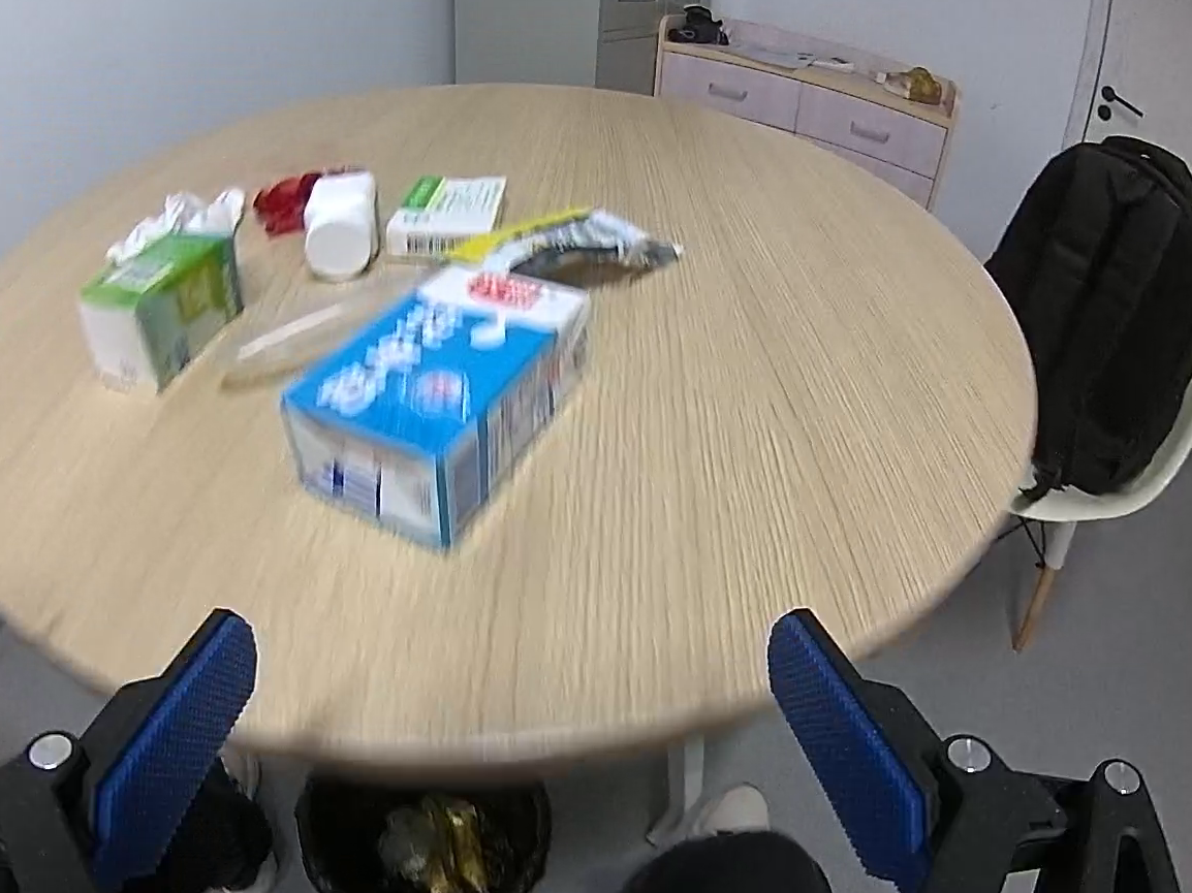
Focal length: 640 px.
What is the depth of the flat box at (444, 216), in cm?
37.6
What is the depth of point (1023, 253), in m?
0.63
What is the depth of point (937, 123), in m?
1.14
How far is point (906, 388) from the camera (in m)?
0.27
